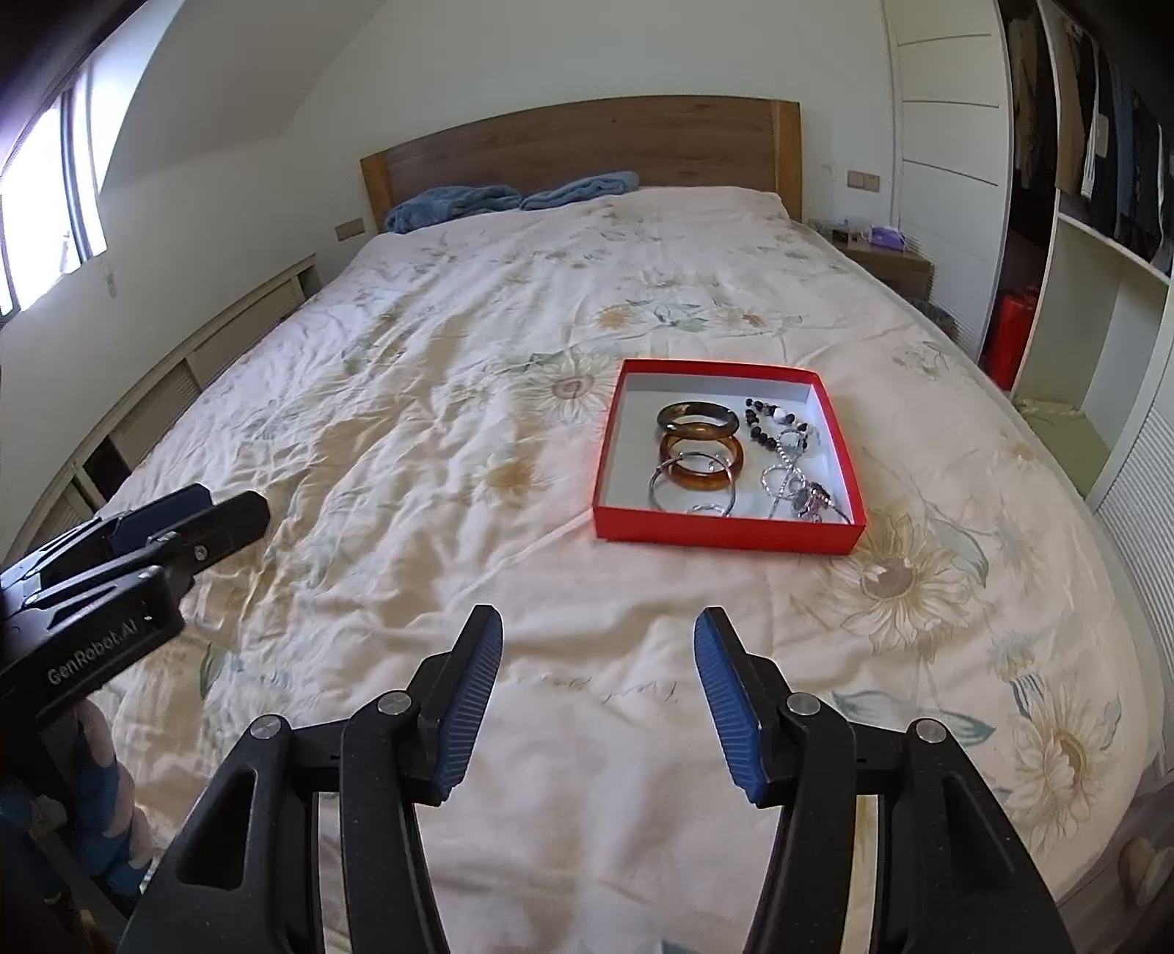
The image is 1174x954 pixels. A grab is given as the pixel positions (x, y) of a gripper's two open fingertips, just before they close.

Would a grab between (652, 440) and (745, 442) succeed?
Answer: Yes

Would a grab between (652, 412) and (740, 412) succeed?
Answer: No

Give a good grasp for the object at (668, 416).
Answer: [[651, 442], [748, 443]]

